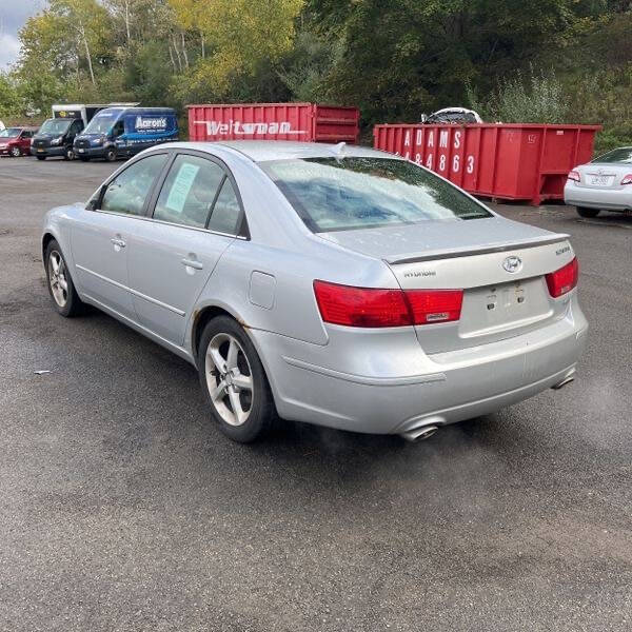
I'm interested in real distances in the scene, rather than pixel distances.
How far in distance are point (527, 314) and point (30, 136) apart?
132 feet

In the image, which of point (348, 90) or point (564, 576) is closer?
point (564, 576)

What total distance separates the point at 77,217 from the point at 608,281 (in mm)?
5601

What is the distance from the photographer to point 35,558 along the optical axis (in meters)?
2.76

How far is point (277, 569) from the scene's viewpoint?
2.72 m

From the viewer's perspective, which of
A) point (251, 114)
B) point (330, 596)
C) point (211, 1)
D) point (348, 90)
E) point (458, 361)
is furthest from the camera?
point (211, 1)

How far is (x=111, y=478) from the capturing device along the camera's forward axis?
3375mm

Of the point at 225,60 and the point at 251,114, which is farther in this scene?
the point at 225,60

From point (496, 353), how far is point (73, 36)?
79252 millimetres

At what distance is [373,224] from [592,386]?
207cm

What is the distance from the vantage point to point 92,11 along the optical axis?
233 ft

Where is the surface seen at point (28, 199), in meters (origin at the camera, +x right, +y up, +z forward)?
(-6.75, 2.74, 16.34)

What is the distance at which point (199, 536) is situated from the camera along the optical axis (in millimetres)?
2922

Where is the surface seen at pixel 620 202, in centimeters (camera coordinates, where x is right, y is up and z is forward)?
(502, 186, 1145)

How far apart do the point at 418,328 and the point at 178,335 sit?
166 cm

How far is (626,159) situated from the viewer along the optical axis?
11.9 meters

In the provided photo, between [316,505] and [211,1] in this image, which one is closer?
[316,505]

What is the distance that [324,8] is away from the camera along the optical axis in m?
27.4

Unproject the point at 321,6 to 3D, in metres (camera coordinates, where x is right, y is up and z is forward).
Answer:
(0.23, 12.18, 27.39)

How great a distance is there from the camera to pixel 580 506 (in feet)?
10.4

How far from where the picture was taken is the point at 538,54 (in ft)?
93.0

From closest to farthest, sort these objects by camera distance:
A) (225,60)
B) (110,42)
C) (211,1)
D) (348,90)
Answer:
(348,90)
(225,60)
(211,1)
(110,42)

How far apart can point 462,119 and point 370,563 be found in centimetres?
2028
